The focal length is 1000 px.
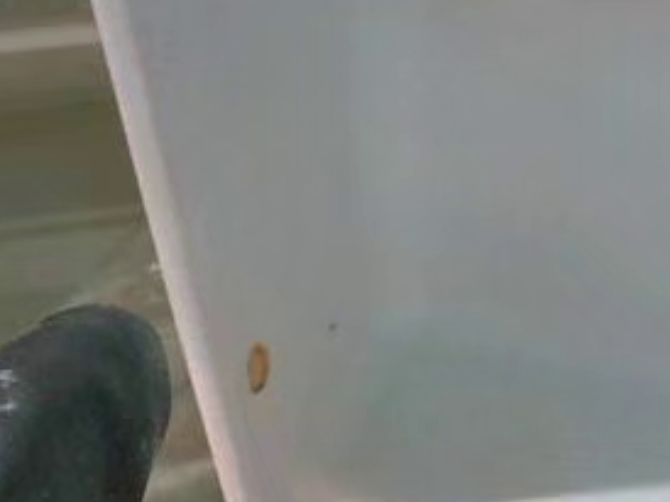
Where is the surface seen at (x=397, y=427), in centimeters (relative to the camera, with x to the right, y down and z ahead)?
(2.0, 5.8, 32.4)

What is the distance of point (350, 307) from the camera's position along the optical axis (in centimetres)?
32.1

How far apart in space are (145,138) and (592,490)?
181mm

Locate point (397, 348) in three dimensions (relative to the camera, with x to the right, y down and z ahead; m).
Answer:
(0.021, 0.034, 0.341)

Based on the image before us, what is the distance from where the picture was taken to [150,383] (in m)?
0.100

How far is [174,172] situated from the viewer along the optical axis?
0.727 feet

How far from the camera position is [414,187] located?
314 millimetres

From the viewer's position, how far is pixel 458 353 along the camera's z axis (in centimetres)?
34.0

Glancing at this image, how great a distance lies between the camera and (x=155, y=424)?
0.332 ft

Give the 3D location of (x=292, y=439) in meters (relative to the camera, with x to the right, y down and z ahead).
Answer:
(-0.013, 0.057, 0.300)

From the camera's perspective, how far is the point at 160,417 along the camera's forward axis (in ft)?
0.336

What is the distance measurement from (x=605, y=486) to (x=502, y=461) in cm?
3.3

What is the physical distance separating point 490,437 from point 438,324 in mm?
44

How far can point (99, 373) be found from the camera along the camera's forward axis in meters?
0.087

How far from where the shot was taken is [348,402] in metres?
0.322
